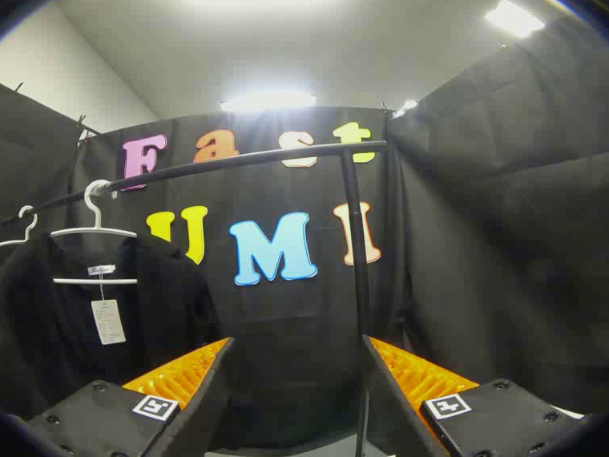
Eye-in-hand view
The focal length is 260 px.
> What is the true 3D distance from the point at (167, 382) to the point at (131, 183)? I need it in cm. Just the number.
36.4
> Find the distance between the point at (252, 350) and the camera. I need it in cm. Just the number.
95.0
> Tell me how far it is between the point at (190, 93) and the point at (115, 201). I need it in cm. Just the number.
180.9
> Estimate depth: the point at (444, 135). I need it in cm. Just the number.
78.9
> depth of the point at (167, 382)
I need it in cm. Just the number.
8.4
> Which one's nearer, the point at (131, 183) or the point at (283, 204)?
point at (131, 183)
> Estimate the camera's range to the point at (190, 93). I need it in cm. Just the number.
211.8
